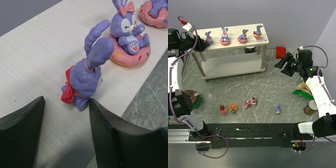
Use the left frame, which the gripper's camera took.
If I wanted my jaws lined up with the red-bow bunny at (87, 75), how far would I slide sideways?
2 centimeters to the right.

